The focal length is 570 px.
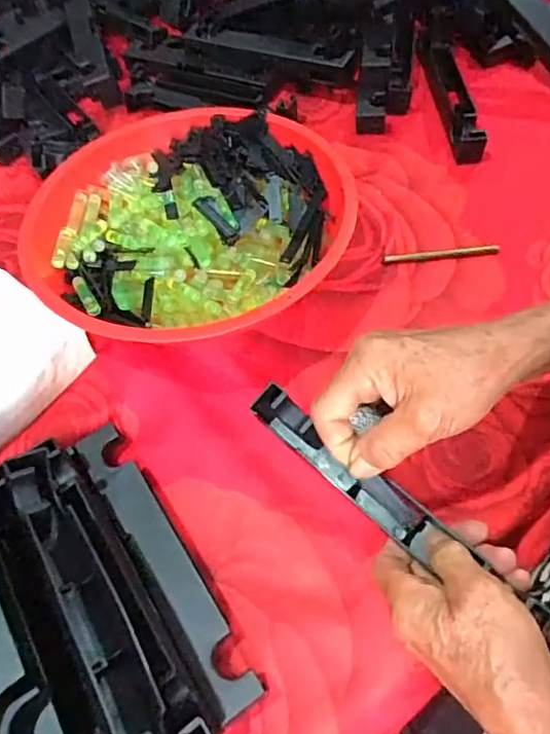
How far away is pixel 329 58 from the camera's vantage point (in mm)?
588

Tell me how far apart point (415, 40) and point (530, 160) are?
21.0 cm

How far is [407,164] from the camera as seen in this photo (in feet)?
1.826

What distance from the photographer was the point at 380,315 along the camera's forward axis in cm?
45.1

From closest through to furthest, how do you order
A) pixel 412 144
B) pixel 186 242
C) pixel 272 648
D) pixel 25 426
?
1. pixel 272 648
2. pixel 25 426
3. pixel 186 242
4. pixel 412 144

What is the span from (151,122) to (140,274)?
0.509 ft

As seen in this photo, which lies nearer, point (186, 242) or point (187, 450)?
point (187, 450)

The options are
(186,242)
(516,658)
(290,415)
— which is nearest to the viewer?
(516,658)

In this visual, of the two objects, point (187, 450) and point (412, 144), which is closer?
point (187, 450)

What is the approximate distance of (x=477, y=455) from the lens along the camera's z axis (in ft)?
1.273

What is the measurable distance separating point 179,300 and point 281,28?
14.40 inches

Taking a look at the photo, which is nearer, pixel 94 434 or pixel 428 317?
pixel 94 434

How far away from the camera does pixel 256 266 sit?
1.519 feet

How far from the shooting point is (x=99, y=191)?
0.485 m

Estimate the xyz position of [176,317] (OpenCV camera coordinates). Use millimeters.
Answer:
(-74, -37, 429)

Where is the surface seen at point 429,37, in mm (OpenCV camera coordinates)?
(173, -371, 631)

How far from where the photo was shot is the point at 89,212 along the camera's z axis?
1.557 feet

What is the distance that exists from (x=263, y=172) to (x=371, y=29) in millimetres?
276

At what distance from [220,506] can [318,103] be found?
45.8 cm

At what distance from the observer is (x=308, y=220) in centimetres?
45.3

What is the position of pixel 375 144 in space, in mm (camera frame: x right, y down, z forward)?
(103, -228, 578)

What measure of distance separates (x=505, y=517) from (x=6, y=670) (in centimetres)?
28.6

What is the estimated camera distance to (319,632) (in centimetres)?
32.9
